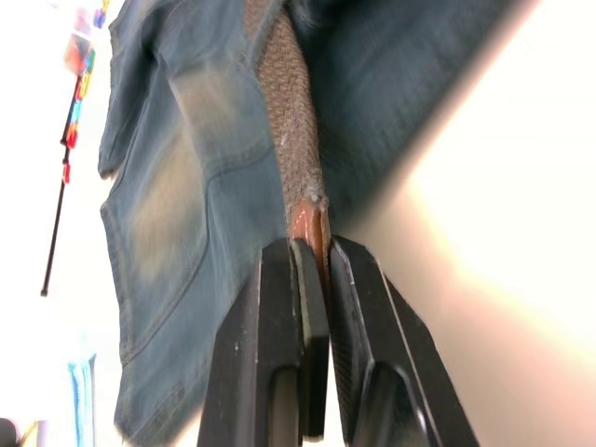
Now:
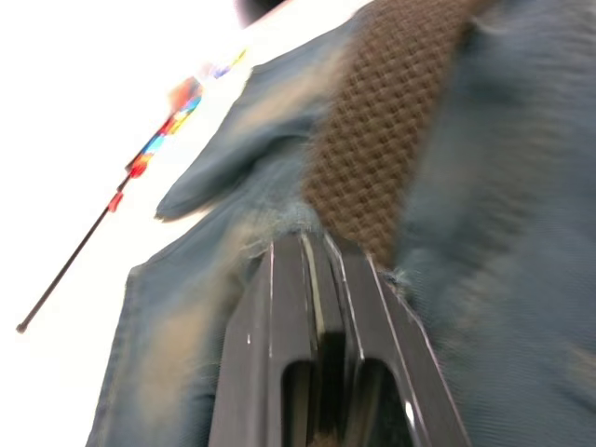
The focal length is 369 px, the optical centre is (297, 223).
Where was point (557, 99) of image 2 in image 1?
out of view
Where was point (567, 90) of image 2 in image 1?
out of view
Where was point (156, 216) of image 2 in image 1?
[102, 175]
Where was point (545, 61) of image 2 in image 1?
out of view
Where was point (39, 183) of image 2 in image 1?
out of view
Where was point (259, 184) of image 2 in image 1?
[143, 113]
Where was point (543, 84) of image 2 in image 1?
out of view
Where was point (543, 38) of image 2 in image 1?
out of view
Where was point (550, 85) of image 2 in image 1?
out of view
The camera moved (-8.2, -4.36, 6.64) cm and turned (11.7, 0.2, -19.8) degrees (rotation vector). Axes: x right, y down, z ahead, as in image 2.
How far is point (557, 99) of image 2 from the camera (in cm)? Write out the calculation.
In image 1: out of view, so can't triangulate
Depth by eye ≈ 16.4 cm
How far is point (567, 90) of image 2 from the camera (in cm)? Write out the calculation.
In image 1: out of view, so can't triangulate
Depth by eye ≈ 16.3 cm
